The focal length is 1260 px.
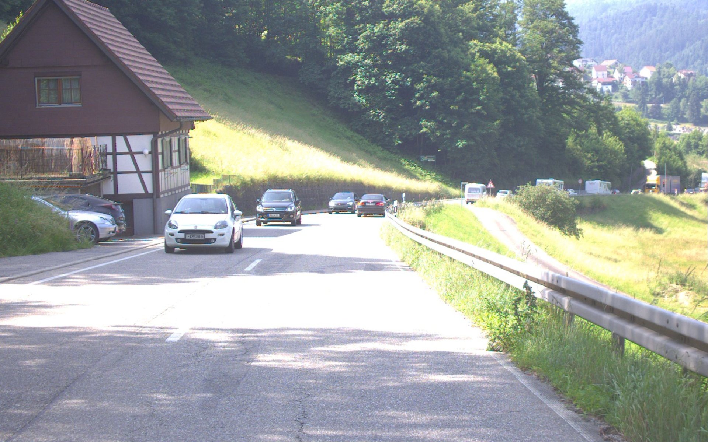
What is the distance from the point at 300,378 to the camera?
10489 millimetres

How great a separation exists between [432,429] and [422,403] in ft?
3.06

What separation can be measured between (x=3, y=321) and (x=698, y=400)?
9.77m

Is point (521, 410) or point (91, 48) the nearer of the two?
point (521, 410)

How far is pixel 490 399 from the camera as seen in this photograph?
31.4 feet

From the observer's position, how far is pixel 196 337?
13.5 m

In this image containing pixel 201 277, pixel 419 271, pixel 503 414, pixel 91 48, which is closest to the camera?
pixel 503 414

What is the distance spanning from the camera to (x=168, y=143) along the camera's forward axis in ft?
142

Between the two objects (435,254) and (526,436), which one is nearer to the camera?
(526,436)

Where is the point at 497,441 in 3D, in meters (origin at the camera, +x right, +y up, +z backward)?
(0.91, -1.40, -7.91)

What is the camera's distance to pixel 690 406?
7.22m

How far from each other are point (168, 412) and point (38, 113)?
3600cm

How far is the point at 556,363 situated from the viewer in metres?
11.0

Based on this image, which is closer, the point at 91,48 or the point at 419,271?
the point at 419,271

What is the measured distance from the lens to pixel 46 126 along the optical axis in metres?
43.4

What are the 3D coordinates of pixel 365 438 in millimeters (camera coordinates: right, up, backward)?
(91, -1406, -8057)

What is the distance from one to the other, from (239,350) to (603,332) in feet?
12.1

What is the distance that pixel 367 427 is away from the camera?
27.8 ft

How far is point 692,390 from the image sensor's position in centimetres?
724

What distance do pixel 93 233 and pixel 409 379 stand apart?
25.5m

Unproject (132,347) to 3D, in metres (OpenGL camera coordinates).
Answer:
(-2.18, -1.29, -12.57)

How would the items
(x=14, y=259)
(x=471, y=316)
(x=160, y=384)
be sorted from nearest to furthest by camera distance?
(x=160, y=384), (x=471, y=316), (x=14, y=259)

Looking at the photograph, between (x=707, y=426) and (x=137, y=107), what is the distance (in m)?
37.9
